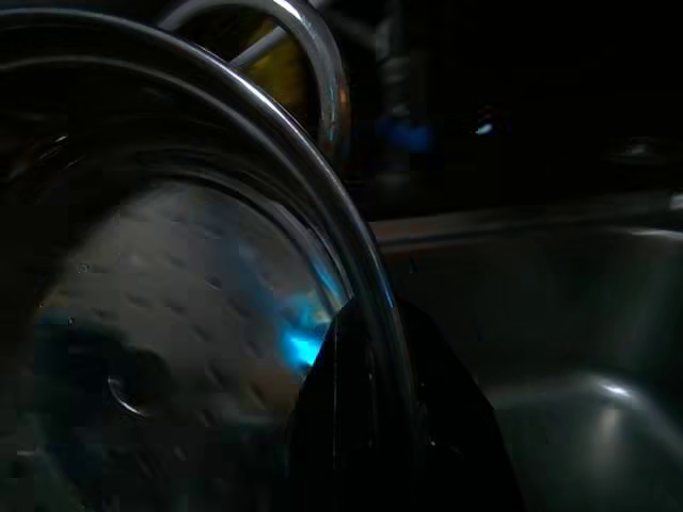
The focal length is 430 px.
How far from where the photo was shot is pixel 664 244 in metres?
0.35

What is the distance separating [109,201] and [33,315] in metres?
0.04

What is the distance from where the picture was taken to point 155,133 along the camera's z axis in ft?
0.39

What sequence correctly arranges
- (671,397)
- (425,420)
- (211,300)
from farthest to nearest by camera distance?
(671,397) > (211,300) > (425,420)

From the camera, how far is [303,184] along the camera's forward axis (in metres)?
0.07

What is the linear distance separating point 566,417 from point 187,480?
1.276 feet

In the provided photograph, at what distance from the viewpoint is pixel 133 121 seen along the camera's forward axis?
0.12m

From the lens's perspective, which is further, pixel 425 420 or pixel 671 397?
pixel 671 397

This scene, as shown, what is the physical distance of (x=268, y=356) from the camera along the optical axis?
0.393 feet

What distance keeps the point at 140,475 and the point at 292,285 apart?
7.3cm

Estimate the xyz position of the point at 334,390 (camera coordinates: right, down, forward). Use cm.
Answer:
(-0.1, 2.3, 7.0)

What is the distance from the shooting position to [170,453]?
0.12 meters

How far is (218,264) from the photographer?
12.7 centimetres

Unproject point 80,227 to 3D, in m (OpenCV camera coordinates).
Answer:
(-0.080, -0.006, 0.133)

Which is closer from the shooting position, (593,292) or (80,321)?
(80,321)

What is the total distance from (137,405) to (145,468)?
0.72 inches

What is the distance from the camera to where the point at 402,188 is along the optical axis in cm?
40.0

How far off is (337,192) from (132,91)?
65 mm

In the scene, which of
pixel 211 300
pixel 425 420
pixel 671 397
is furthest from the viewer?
pixel 671 397

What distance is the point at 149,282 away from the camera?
129 mm

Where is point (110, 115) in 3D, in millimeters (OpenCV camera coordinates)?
(-61, -35, 114)

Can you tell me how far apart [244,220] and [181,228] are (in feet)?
0.07

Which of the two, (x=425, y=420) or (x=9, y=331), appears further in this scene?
(x=9, y=331)
